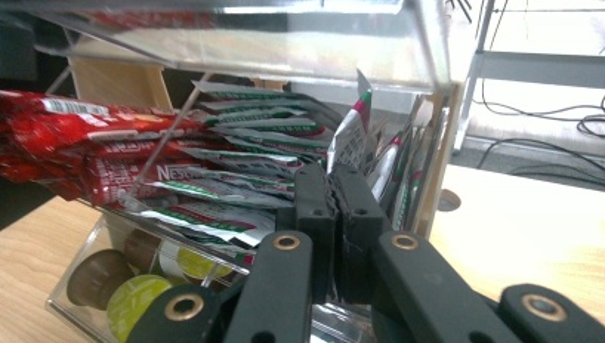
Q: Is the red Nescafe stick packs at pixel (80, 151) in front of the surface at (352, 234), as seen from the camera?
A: No.
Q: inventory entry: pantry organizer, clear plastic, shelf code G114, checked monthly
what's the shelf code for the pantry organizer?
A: the pantry organizer's shelf code is G114.
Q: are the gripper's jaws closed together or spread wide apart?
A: nearly closed together
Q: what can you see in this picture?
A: a black gripper, a clear organizer with red packets and silver-green sachets, some coffee capsules, a wooden table and black cables.
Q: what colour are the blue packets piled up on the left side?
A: red
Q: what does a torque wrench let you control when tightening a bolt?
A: how much torque is applied
